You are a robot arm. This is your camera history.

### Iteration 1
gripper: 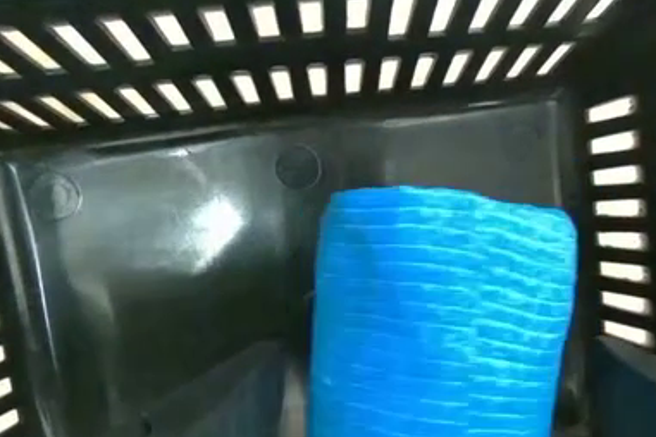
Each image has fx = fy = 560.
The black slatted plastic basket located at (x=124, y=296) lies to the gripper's left.

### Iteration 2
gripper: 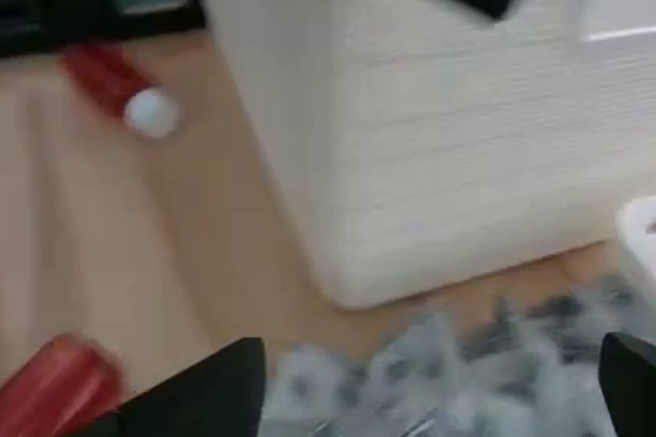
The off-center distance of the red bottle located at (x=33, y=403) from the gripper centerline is 7 inches left.
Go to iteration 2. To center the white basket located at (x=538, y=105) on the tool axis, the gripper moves 2 inches right and 2 inches up.
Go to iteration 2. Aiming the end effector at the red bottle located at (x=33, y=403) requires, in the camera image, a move down.
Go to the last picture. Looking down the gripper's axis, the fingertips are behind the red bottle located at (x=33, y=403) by 4 inches.
